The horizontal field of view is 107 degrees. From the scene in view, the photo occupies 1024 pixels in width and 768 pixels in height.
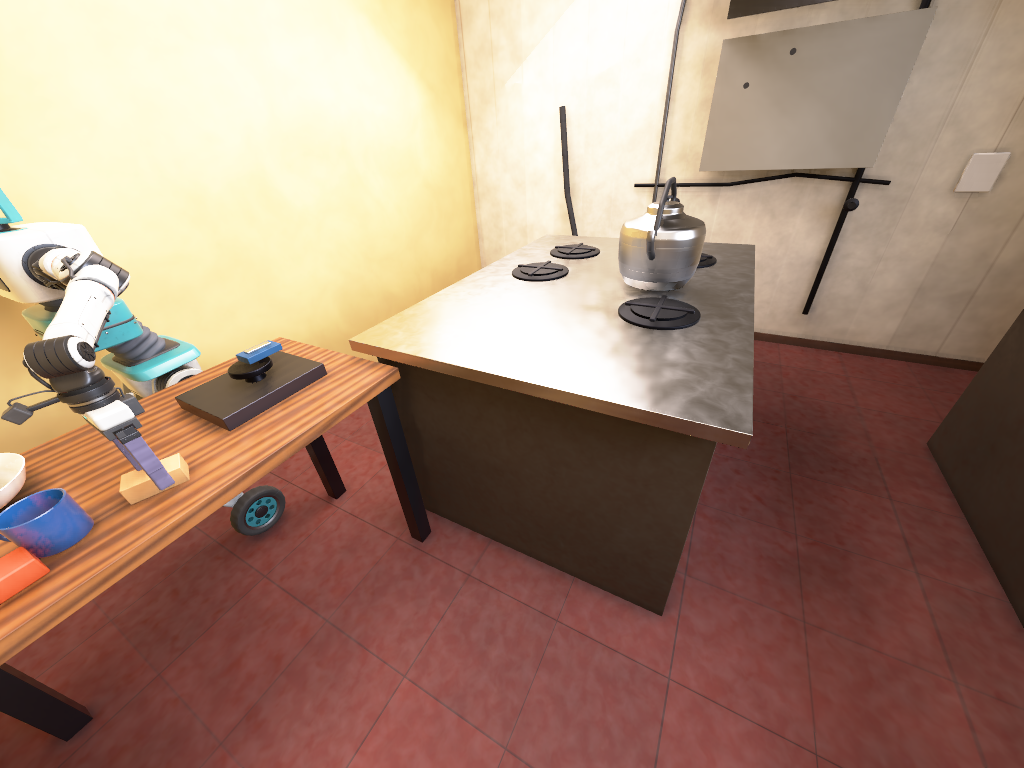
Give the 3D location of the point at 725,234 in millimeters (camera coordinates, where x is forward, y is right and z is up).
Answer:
(2612, 1482, 1037)

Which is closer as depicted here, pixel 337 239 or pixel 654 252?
pixel 654 252

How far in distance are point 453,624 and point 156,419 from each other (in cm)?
108.6

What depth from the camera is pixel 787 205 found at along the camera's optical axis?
2.380 m

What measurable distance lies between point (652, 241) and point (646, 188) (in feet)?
5.958

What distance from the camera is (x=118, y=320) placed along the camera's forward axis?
3.774 feet

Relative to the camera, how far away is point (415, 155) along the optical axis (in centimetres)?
266.2

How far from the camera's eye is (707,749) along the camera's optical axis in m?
0.993

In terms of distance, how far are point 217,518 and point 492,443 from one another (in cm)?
144.4

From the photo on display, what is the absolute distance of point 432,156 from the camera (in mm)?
2807

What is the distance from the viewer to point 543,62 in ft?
8.553

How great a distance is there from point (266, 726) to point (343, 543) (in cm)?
58.7

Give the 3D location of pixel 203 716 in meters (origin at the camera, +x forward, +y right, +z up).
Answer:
(1.115, -0.914, -0.985)

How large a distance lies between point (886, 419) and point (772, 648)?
5.249ft

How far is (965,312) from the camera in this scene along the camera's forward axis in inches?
88.30

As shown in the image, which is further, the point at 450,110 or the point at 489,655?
the point at 450,110

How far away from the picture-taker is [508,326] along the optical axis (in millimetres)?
1245

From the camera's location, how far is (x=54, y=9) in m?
1.216

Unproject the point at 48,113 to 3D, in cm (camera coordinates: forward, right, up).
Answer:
(124.9, -153.8, 89.7)

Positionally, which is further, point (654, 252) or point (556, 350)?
point (654, 252)

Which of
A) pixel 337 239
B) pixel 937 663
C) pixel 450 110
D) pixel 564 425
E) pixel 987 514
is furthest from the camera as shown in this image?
pixel 450 110

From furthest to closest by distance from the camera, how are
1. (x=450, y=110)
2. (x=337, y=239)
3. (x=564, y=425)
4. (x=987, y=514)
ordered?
1. (x=450, y=110)
2. (x=337, y=239)
3. (x=987, y=514)
4. (x=564, y=425)

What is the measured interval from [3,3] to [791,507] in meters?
3.225
